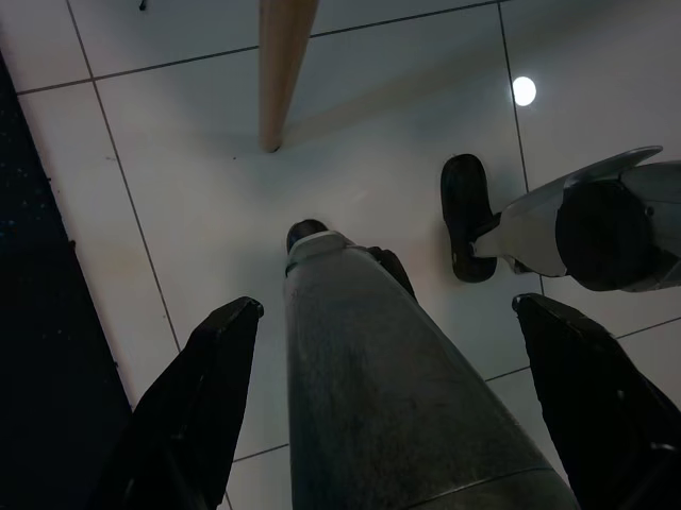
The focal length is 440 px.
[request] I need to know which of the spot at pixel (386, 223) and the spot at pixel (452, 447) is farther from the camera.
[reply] spot at pixel (386, 223)
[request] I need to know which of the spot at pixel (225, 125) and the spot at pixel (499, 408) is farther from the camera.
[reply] spot at pixel (225, 125)
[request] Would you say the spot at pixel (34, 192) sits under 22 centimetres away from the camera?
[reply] No
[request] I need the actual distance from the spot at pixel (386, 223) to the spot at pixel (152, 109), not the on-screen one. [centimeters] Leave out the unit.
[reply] 34.0
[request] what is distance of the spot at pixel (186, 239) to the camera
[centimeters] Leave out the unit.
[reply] 56.3
